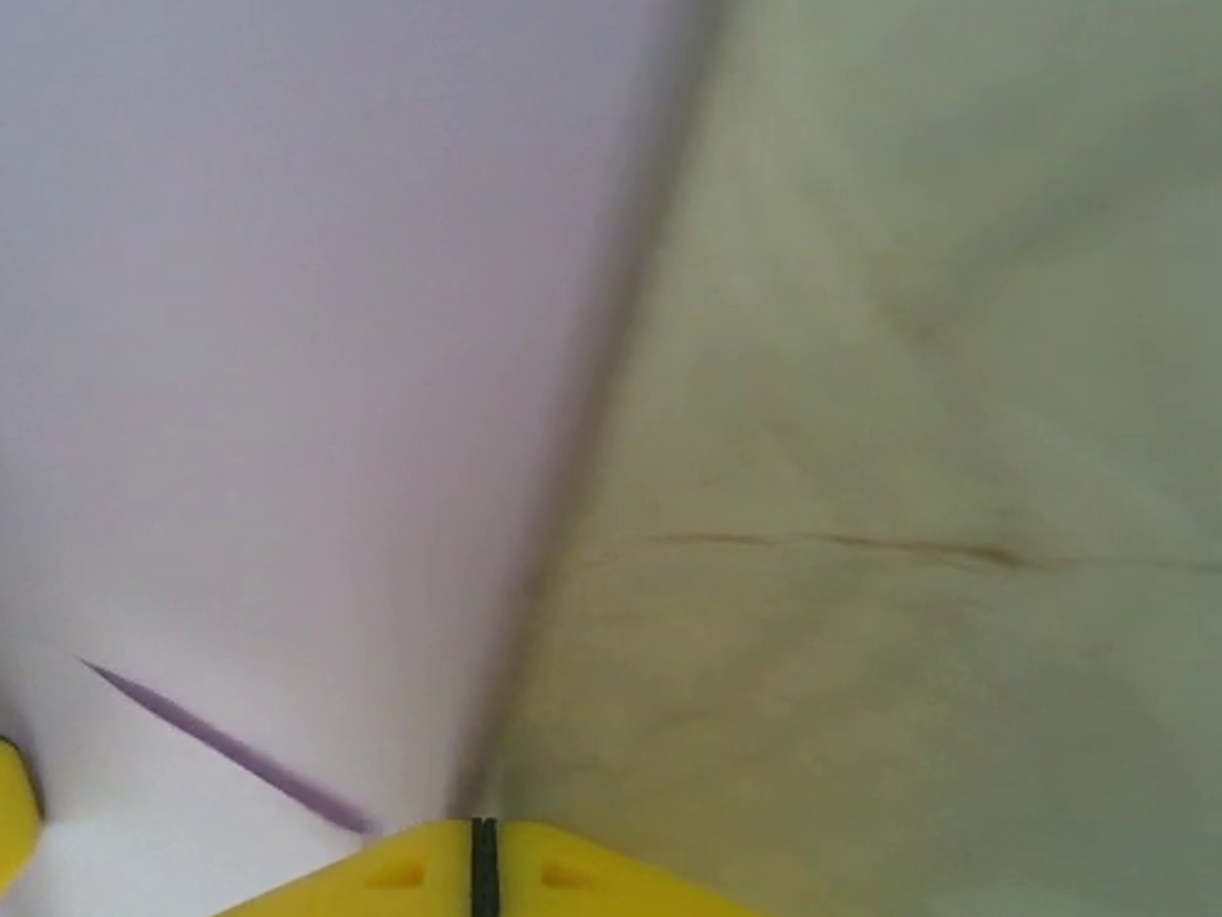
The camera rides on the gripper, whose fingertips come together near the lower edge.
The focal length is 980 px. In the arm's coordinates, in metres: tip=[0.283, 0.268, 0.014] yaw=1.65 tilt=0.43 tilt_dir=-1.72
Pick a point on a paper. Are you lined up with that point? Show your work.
Paper: pixel (160, 252)
Where the gripper would land: (506, 839)
Gap right in the image ≈ -0.033 m
Gap up in the image ≈ 0.057 m
Image right, in the arm's axes = (cos(yaw), sin(yaw)) = (cos(1.65), sin(1.65)) = (-0.079, 0.997)
Image up, in the arm's axes = (-sin(yaw), cos(yaw)) = (-0.997, -0.079)
Move = gap right × image right + gap up × image up = -0.033 × (-0.079, 0.997) + 0.057 × (-0.997, -0.079) = (-0.054, -0.037) m
Target = tip + move = (0.283, 0.268) + (-0.054, -0.037) = (0.229, 0.231) m
Distance to move = √((-0.054)² + (-0.037)²) = 0.065 m
Lined up (within 0.02 m)? 0.065 ≥ 0.02, so no
